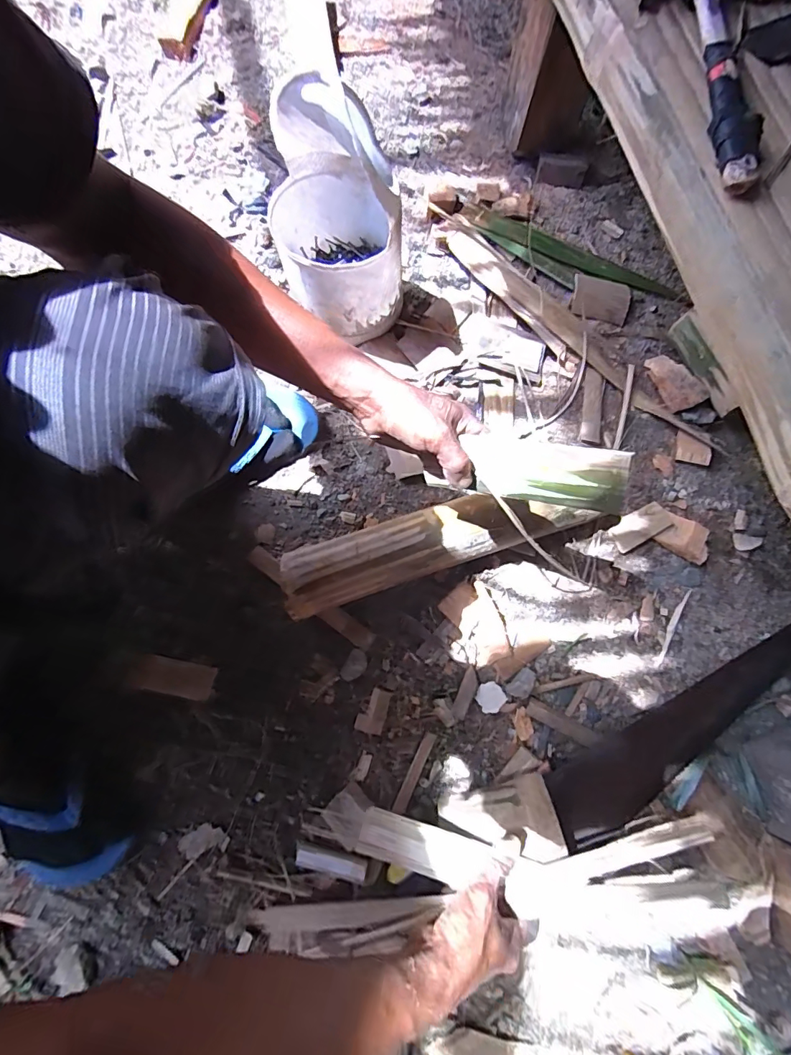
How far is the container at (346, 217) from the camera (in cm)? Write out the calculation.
Edge pixels: (343, 83), (350, 341)
Actual span ≈ 29.5 cm
Apparent span = √((350 - 343)² + (341 - 83)²) = 258 px
Focal length ≈ 460 px
Distance = focal length · actual span / apparent span = 460 · 29.5 / 258 = 52.6 cm
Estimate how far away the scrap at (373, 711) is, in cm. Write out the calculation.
Edge pixels: (383, 689), (365, 734)
Actual span ≈ 5.6 cm
Apparent span = √((383 - 365)² + (734 - 689)²) = 48 px
Distance = focal length · actual span / apparent span = 460 · 5.6 / 48 = 53.7 cm
